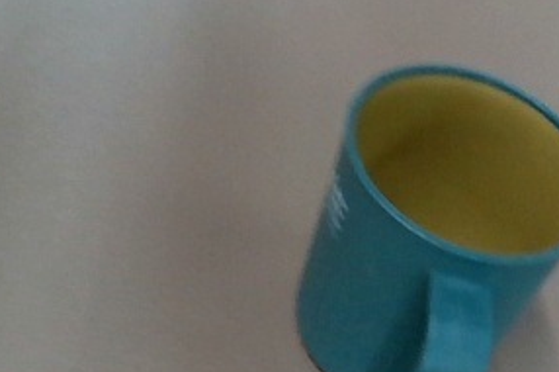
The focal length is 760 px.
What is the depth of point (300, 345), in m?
0.278
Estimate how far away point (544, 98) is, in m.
0.424
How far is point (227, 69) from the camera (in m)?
0.372
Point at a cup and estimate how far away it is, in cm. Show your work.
Location: (464, 185)
Endpoints: (325, 371), (521, 91)
Size in the image = √((521 - 325)² + (371 - 91)²) = 342 px
Actual size ≈ 11.8 cm
Distance = focal length × actual size / size in the image = 760 × 11.8 / 342 = 26.2 cm
